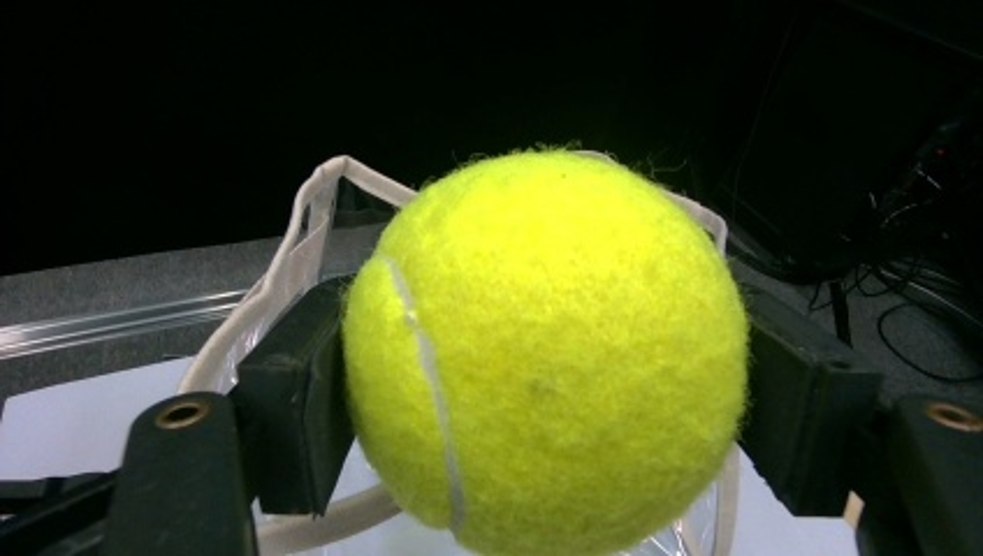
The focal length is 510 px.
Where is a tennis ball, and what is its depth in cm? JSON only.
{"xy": [543, 325], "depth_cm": 6.1}
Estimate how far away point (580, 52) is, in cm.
129.4
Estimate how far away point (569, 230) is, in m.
0.07
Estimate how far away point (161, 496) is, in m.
0.05
